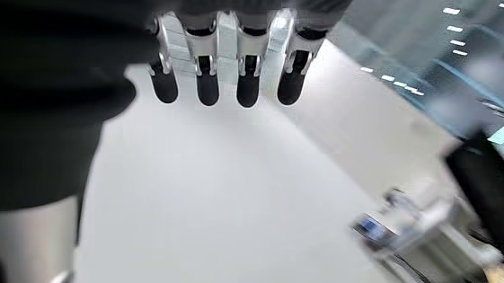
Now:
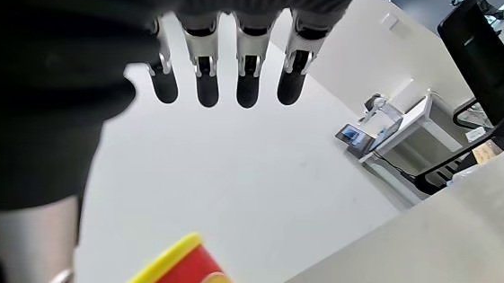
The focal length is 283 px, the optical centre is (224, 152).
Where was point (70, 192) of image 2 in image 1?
on the gripper
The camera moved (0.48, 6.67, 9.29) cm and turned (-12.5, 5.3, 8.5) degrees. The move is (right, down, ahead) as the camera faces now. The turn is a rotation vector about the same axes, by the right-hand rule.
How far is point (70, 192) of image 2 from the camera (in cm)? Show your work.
Match in image 1: it moves with the camera, so can't triangulate
Estimated depth ≈ 6.0 cm
